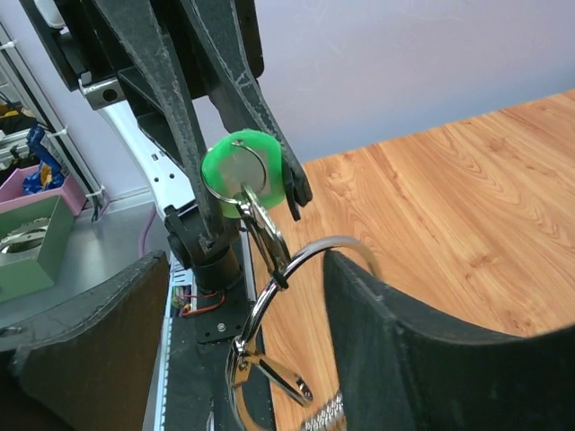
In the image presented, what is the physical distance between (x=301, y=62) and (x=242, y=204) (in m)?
0.634

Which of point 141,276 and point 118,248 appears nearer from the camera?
point 141,276

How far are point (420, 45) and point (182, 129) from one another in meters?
0.700

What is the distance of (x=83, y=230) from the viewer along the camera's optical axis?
0.714 metres

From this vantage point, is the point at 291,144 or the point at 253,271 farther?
the point at 291,144

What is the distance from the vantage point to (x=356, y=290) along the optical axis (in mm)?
105

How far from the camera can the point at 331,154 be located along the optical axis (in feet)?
2.627

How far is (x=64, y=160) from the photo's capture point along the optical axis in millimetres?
688

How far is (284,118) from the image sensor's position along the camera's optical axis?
0.736 m

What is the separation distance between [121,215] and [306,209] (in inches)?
14.48

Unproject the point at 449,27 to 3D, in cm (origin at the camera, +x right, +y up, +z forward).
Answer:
(27.6, 32.4, 68.9)

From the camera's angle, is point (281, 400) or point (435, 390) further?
point (281, 400)

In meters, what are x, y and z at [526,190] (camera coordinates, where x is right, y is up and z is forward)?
(0.335, 0.035, 0.578)

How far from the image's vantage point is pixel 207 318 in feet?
1.631

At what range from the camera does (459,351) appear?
0.056 meters

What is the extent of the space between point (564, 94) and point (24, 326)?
0.903 meters

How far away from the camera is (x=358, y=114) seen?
75.8 cm

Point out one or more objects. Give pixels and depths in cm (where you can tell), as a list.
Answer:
- keyring [301,254]
- green tag [243,171]: 9.9 cm
